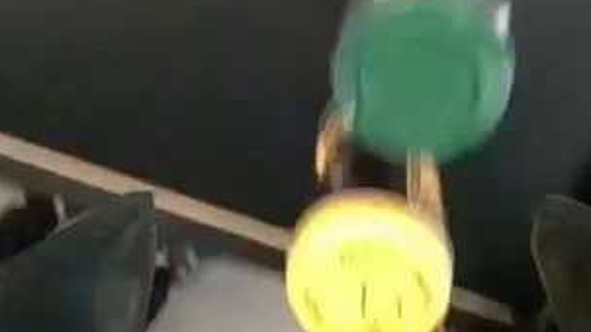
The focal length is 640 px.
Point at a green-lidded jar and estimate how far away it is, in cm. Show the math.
Pixel: (425, 49)
Edge pixels: (343, 23), (511, 79)
Size in the image = sqrt((511 - 343)**2 + (79 - 23)**2) = 177 px
Physical size ~ 4.6 cm
Depth = focal length * physical size / size in the image = 640 * 4.6 / 177 = 16.6 cm
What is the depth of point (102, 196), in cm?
33.5
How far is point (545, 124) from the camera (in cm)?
28.2
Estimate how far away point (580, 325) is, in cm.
9.2
